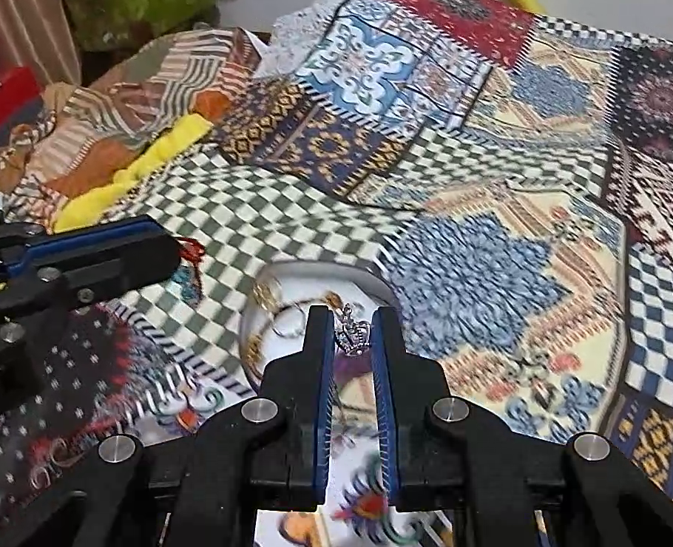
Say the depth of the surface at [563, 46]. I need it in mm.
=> ~577 millimeters
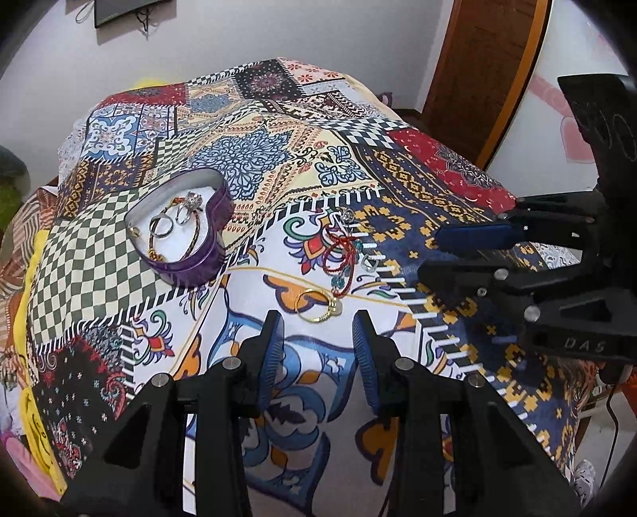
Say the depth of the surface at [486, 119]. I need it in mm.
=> ~1238 millimeters
